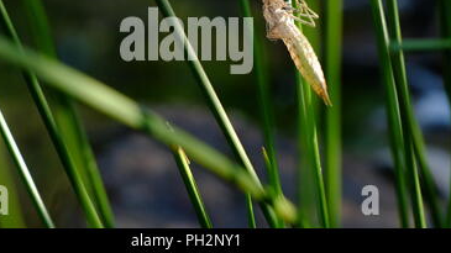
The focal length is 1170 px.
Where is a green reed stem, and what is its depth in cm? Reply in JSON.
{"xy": [192, 188], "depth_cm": 28.7}
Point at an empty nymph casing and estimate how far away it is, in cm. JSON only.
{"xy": [292, 38], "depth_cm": 35.3}
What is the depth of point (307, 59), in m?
0.33
